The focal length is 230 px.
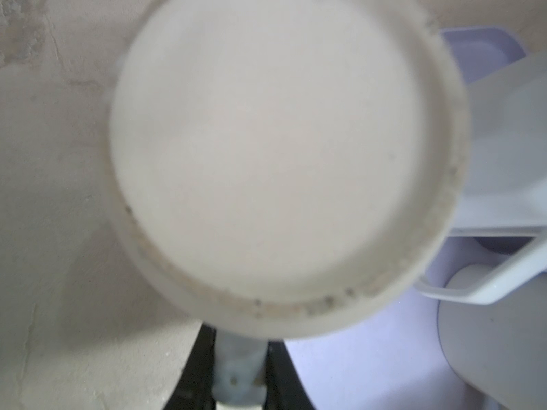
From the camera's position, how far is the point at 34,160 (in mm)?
120

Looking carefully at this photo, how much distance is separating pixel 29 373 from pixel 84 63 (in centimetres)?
17.4

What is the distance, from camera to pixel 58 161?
0.405ft

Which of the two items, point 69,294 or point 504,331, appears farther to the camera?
point 504,331

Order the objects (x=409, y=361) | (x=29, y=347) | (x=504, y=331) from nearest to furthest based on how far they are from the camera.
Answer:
(x=29, y=347), (x=504, y=331), (x=409, y=361)

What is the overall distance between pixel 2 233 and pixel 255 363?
15.6cm

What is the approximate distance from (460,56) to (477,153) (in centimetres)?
16.6

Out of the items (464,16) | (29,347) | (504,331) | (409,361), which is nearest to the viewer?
(29,347)

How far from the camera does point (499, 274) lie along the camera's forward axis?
4.80 inches

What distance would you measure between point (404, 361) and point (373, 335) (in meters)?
0.029

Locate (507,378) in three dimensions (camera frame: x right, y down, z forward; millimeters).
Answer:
(131, 92, 153)

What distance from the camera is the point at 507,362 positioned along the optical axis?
0.152 metres

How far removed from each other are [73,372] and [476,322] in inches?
9.64

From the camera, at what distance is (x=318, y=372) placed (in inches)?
6.17

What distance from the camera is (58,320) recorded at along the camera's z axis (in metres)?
0.118

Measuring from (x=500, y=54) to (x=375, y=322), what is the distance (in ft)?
0.815

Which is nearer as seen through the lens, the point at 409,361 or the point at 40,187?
the point at 40,187

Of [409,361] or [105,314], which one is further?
[409,361]

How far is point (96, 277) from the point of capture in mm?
125

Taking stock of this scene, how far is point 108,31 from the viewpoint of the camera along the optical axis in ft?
0.451

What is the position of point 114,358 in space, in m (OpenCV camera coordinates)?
(-0.092, 0.083, 0.125)

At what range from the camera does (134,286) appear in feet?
0.429

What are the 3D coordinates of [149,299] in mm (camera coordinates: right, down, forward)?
(-76, 54, 132)
